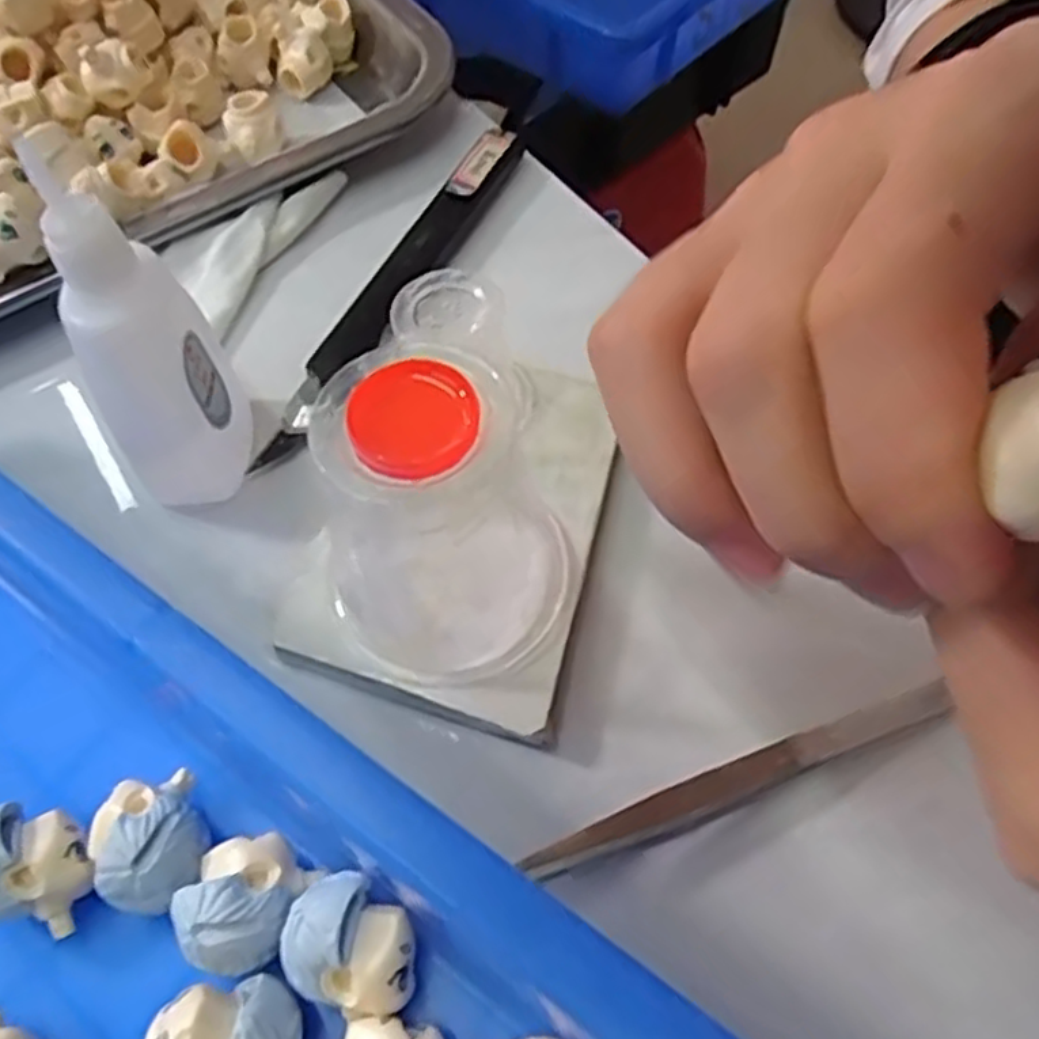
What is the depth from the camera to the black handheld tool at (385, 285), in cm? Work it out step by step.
Edges: (514, 134), (254, 470)
Actual span across the line of sight ≈ 13.3 cm
Apparent span = √((514 − 254)² + (470 − 134)²) = 425 px
Focal length ≈ 870 px
Distance from the camera = focal length × actual span / apparent span = 870 × 13.3 / 425 = 27.2 cm
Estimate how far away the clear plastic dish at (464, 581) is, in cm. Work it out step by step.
Edges: (329, 572), (572, 572)
Actual span across the line of sight ≈ 6.1 cm
Apparent span = 572 − 329 = 243 px
Distance from the camera = focal length × actual span / apparent span = 870 × 6.1 / 243 = 21.8 cm
